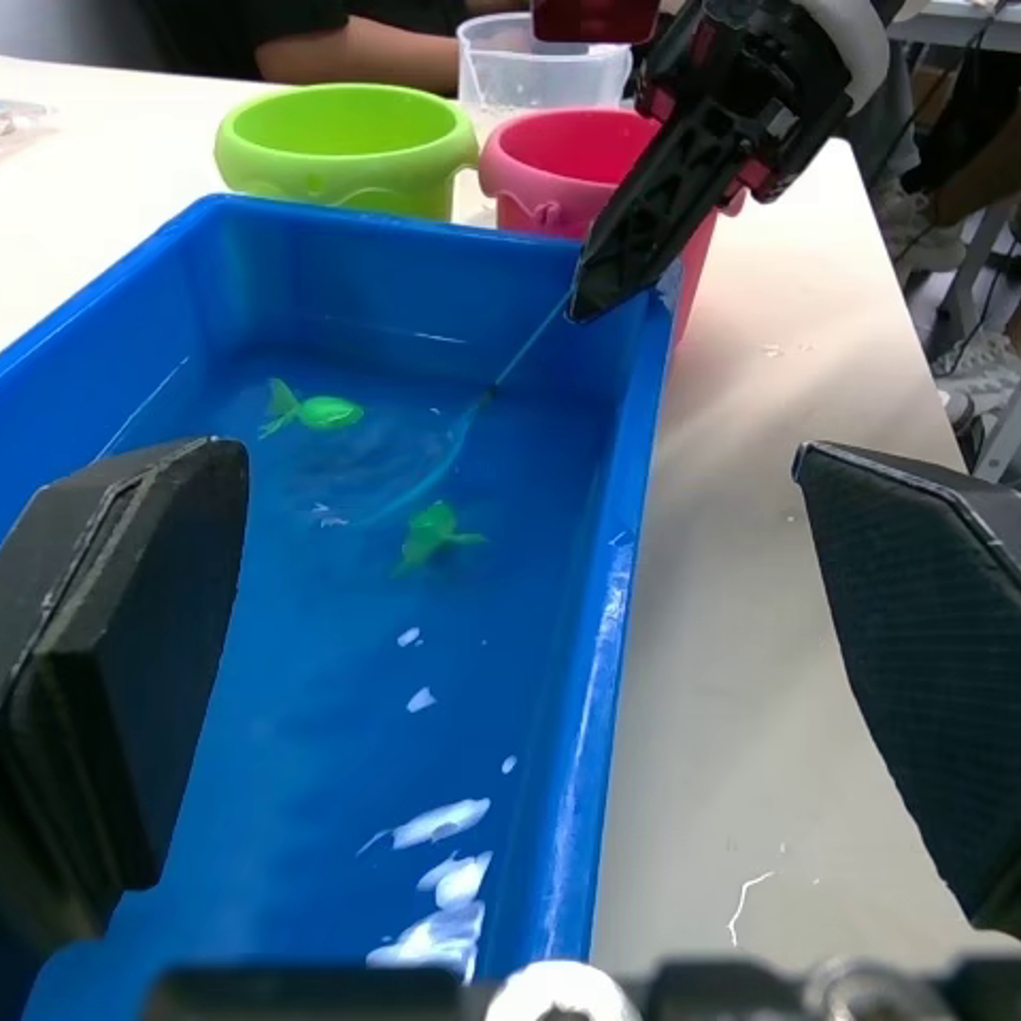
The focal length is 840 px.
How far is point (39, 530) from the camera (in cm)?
6.6
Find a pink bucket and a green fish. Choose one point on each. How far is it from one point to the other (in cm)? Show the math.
Pink bucket: pixel (575, 147), depth ≈ 41.2 cm
Green fish: pixel (320, 413), depth ≈ 33.5 cm
Difference across the image ≈ 17.8 cm
Depth difference = 41.2 - 33.5 = 7.7 cm
Straight-line distance = √(difference across the image² + depth difference²) = √(17.8² + 7.7²) = 19.4 cm
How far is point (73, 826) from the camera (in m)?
0.06
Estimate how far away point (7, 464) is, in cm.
25.2
